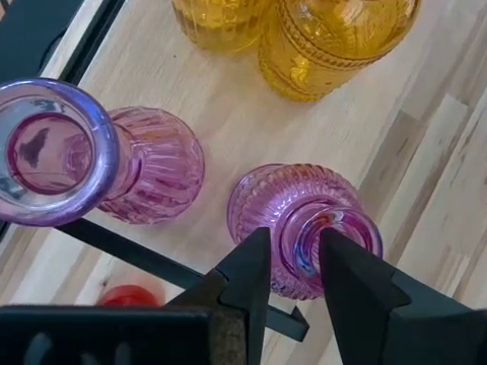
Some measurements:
If this image were rotated 180 degrees, which side of the gripper would the small vase at x=58, y=157 be on, right or left?
Right
To centre the yellow vase at x=329, y=35 in a zoomed-in view, which direction should the image itself be dragged, left or right?
Left
If a crop mistakenly cut the yellow vase at x=329, y=35 out of the photo, which half was removed, left or right?
Right
Suppose the small vase at x=58, y=157 and the yellow vase at x=329, y=35 traded spots. Would the small vase at x=58, y=157 then be farther from the camera than the yellow vase at x=329, y=35?
Yes
If a fog effect that thickens with distance were added to this image, which of the yellow vase at x=329, y=35 or the small vase at x=58, y=157 would stay more clearly visible?
The small vase
Does the small vase at x=58, y=157 appear somewhere other than left of the photo's centre?
No
